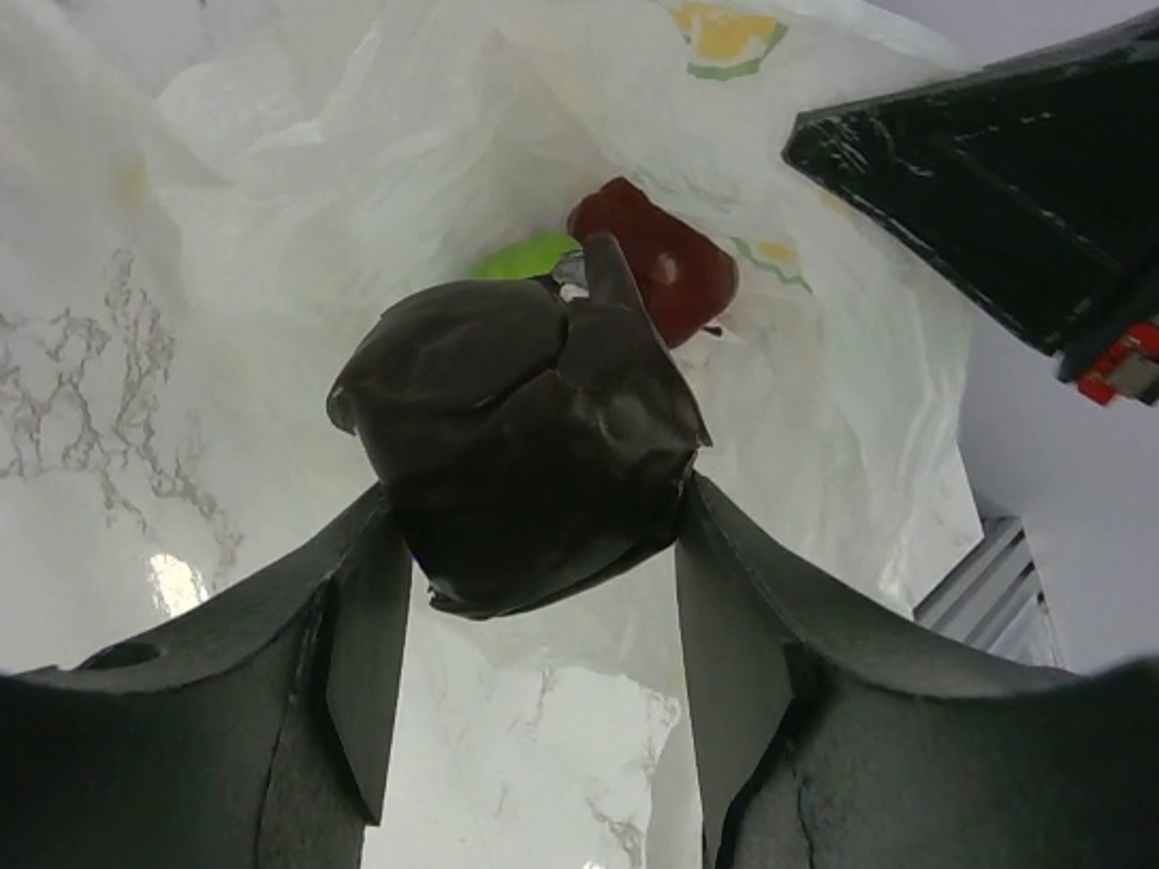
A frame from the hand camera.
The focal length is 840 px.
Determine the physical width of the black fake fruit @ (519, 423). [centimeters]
5.0 cm

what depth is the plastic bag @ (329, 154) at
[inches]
14.0 in

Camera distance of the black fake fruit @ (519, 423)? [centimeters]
12.7 cm

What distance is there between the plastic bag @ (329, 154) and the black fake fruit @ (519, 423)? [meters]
0.268 m

